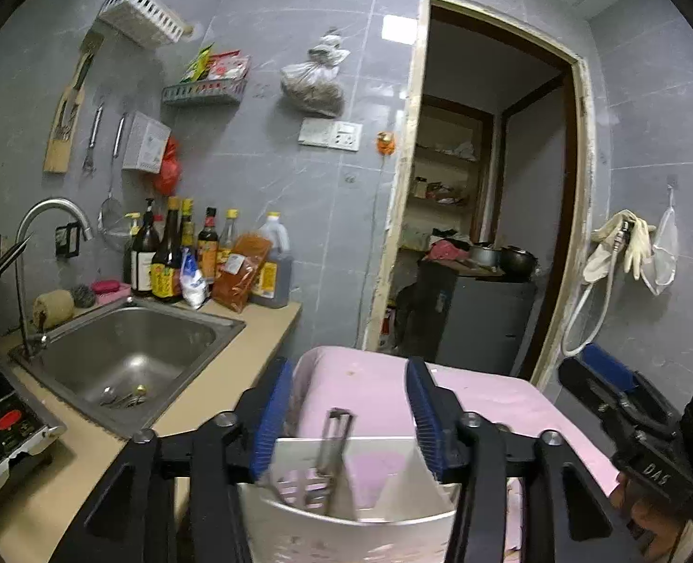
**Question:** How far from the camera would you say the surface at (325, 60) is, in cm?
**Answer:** 64.4 cm.

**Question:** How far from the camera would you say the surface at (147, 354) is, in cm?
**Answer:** 58.5 cm.

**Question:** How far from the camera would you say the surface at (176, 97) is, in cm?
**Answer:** 63.5 cm.

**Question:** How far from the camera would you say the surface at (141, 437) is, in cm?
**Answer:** 6.3 cm.

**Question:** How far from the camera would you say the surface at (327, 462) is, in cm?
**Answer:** 16.2 cm.

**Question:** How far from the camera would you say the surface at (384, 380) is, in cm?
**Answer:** 47.3 cm.

